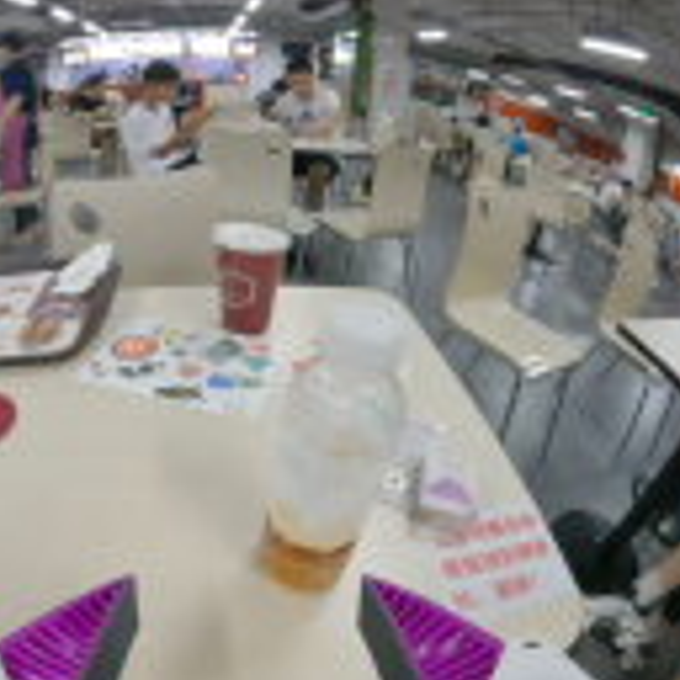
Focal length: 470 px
[request] Along the viewing direction, how far away is the point at (215, 645) in cm?
[reply] 24.6
[request] Along the viewing direction, how far away is the point at (7, 661) in cm?
[reply] 6.7
[request] Along the viewing direction, how far away is the point at (273, 177) in cm?
[reply] 178.4
[request] Along the viewing direction, how far away is the point at (108, 140) in cm?
[reply] 418.0
